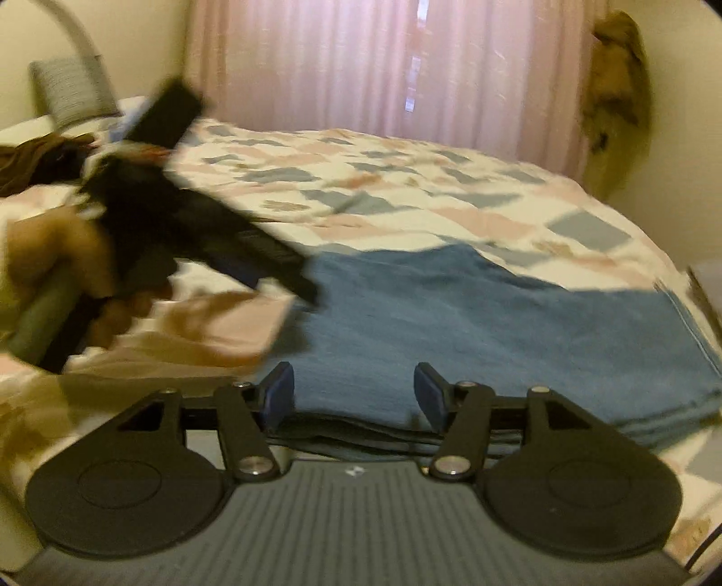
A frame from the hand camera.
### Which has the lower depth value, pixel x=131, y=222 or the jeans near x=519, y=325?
pixel x=131, y=222

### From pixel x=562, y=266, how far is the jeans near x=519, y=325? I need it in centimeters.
around 24.5 cm

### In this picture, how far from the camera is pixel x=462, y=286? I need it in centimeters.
around 31.8 cm

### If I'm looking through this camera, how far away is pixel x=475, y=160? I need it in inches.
around 44.3 in

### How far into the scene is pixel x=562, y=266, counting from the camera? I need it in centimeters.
around 44.8 cm

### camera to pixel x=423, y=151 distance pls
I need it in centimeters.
around 107.3 cm

